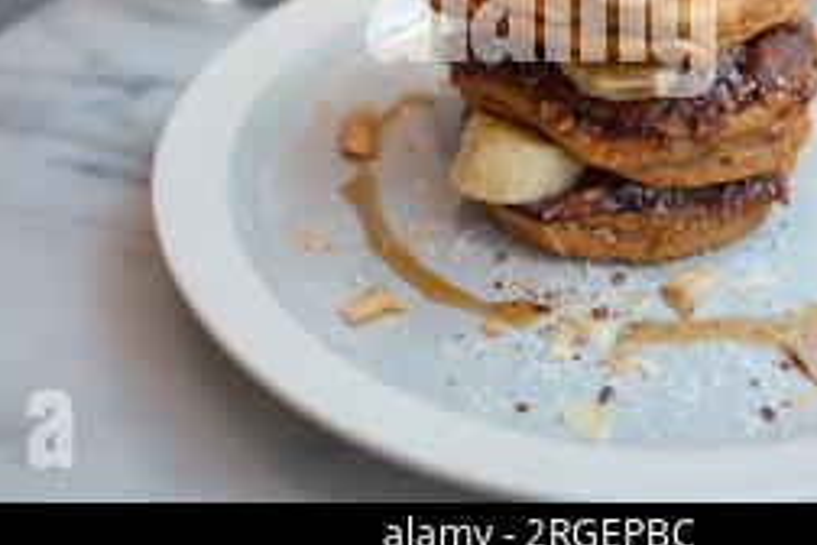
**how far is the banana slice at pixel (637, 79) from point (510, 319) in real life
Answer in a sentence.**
The banana slice at pixel (637, 79) lies at a distance from point (510, 319) of about 7.7 centimeters.

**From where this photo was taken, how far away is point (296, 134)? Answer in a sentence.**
The z-distance from the camera to point (296, 134) is 54.8 centimeters.

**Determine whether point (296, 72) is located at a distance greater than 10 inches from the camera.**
yes

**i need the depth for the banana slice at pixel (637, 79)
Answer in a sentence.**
Measured from the camera, the banana slice at pixel (637, 79) is 47.5 centimeters away.

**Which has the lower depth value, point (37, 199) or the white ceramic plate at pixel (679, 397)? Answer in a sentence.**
Depth-wise, of point (37, 199) and the white ceramic plate at pixel (679, 397), the nearer is the white ceramic plate at pixel (679, 397).

